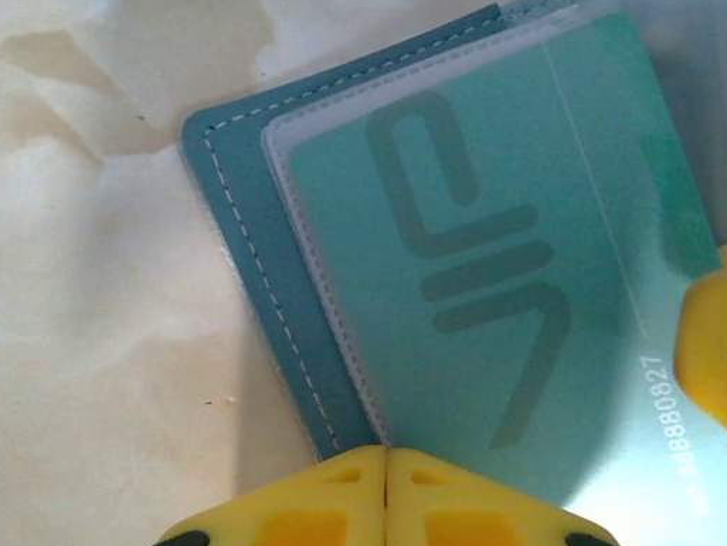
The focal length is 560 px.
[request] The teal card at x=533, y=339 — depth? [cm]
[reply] About 8.5 cm.
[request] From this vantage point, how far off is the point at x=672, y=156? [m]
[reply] About 0.076 m.
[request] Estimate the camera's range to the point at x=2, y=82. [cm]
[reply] About 8.1 cm.
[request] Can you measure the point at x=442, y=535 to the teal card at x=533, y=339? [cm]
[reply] About 3.1 cm.
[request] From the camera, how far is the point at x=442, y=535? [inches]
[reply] About 2.8 in.
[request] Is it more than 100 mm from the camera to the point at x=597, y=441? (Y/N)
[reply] N.
